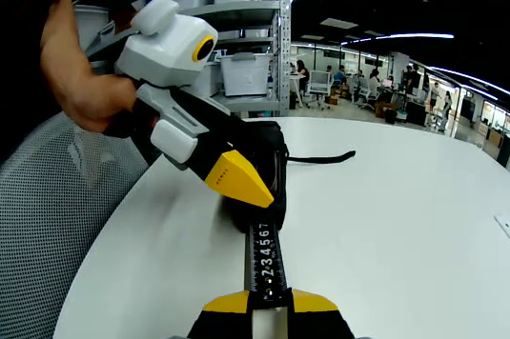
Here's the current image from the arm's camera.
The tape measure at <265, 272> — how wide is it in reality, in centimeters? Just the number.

2.4

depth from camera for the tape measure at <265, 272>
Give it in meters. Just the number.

0.126

